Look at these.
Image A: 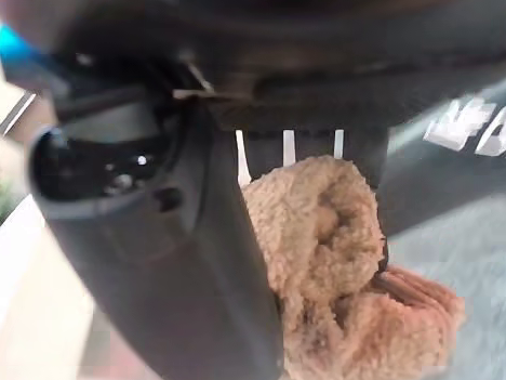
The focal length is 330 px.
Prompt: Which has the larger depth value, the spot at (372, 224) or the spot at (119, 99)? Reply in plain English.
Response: Of the spot at (372, 224) and the spot at (119, 99), the camera is farther from the spot at (372, 224).

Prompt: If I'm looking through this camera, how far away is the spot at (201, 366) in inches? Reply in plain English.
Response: Along the camera's viewing axis, the spot at (201, 366) is 2.8 inches out.

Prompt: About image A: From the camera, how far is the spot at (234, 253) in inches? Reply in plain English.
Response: The camera sees the spot at (234, 253) at a depth of 2.5 inches.

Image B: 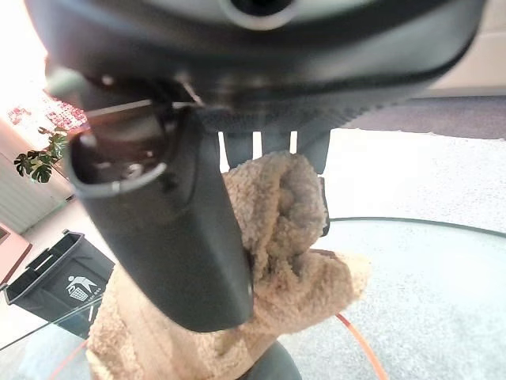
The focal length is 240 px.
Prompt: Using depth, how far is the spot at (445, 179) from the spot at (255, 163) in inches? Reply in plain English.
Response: The distance from the spot at (445, 179) to the spot at (255, 163) is 27.6 inches.

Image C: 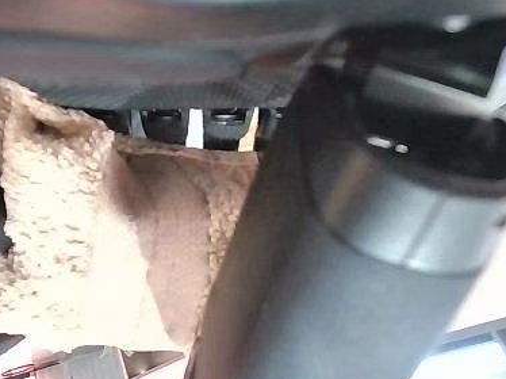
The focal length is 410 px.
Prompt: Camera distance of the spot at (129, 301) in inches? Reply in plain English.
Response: From the lens, the spot at (129, 301) is about 4.0 inches away.

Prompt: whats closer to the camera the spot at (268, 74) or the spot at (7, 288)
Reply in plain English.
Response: From the camera's viewpoint, the closer of the spot at (268, 74) and the spot at (7, 288) is the spot at (268, 74).

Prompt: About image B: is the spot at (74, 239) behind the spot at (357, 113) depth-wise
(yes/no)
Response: yes

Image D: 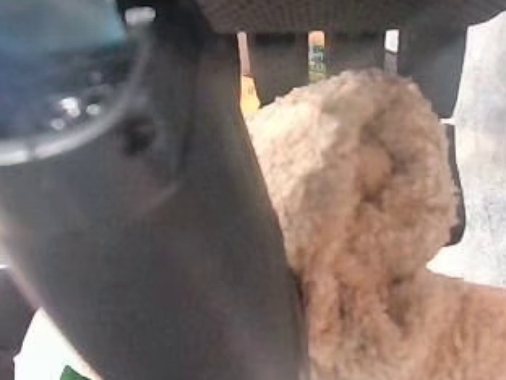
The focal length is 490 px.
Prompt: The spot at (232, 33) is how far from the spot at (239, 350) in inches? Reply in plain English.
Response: The real-world distance between the spot at (239, 350) and the spot at (232, 33) is approximately 1.8 inches.

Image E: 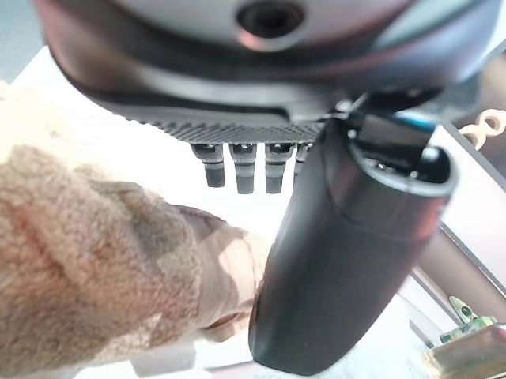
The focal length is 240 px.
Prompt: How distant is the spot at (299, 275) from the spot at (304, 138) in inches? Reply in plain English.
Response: The actual distance between the spot at (304, 138) and the spot at (299, 275) is close to 1.7 inches.

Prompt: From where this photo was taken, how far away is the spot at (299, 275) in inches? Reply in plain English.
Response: The distance between the lens and the spot at (299, 275) is 2.7 inches.

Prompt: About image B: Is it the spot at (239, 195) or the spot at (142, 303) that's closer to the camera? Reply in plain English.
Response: Between the spot at (142, 303) and the spot at (239, 195), the nearer to the camera turns out to be the spot at (239, 195).

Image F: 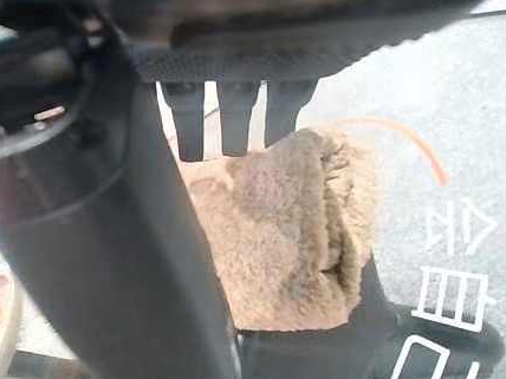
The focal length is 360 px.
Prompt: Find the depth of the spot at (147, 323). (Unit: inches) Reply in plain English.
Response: From where the picture was taken, the spot at (147, 323) is about 2.7 inches away.

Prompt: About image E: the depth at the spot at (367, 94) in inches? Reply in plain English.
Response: The distance from the camera to the spot at (367, 94) comes out to 2.1 inches.

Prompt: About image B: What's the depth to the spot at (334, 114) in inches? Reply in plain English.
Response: The estimated depth of the spot at (334, 114) from the camera is 2.5 inches.

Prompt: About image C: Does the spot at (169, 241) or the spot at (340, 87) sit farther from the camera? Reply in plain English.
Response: Ranking the spot at (169, 241) and the spot at (340, 87) by depth, the farther comes out as the spot at (169, 241).

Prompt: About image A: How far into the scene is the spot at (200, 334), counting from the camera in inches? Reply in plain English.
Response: The range from the camera to the spot at (200, 334) is 2.6 inches.

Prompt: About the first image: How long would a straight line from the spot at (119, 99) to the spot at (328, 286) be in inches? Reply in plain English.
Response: Straight-line distance, the spot at (119, 99) to the spot at (328, 286): 2.5 inches.

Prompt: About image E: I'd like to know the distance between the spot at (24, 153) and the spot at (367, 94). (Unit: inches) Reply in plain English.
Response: The straight-line distance between the spot at (24, 153) and the spot at (367, 94) is 3.8 inches.

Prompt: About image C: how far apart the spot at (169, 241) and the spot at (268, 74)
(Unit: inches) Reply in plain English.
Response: The segment joining the spot at (169, 241) and the spot at (268, 74) has a length of 2.1 inches.

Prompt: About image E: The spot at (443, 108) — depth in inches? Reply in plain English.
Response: The spot at (443, 108) is at a depth of 2.1 inches.

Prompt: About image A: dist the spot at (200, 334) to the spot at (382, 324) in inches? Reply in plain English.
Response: The actual distance between the spot at (200, 334) and the spot at (382, 324) is close to 1.9 inches.

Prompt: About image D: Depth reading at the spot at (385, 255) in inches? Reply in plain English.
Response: The camera is separated from the spot at (385, 255) by 3.2 inches.

